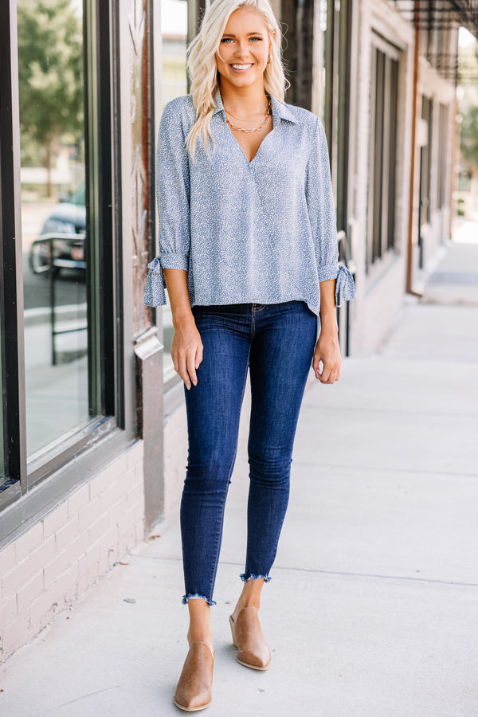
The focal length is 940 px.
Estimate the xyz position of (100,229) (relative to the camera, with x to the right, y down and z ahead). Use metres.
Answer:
(-0.52, -0.49, 3.54)

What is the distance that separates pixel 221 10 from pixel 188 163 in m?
0.41

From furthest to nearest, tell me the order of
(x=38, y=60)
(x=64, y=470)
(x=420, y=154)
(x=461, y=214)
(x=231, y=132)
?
1. (x=461, y=214)
2. (x=420, y=154)
3. (x=38, y=60)
4. (x=64, y=470)
5. (x=231, y=132)

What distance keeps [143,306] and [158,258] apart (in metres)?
1.14

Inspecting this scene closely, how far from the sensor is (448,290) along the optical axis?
664 inches

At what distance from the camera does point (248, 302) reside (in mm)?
2535

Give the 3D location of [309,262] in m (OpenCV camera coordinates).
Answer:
(0.20, -0.27, 2.63)

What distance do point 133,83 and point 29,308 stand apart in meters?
3.25

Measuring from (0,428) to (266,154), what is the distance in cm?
115

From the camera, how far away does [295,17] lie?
6.81 m

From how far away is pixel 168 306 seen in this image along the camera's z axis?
15.7ft

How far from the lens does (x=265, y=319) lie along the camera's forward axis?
259 centimetres

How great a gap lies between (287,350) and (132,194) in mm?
1267

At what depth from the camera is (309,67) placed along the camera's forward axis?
6.90 m

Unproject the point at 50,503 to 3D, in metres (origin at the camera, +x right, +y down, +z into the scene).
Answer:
(-0.60, 0.46, 3.01)

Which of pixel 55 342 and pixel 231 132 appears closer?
pixel 231 132

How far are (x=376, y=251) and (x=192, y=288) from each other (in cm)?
966

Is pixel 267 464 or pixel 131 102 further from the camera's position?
pixel 131 102

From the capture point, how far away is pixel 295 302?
263cm

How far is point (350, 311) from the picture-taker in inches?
344

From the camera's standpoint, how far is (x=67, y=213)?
809 centimetres

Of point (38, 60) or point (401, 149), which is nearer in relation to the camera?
point (38, 60)

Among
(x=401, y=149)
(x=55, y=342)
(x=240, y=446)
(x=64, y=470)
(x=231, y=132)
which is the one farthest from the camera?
(x=401, y=149)
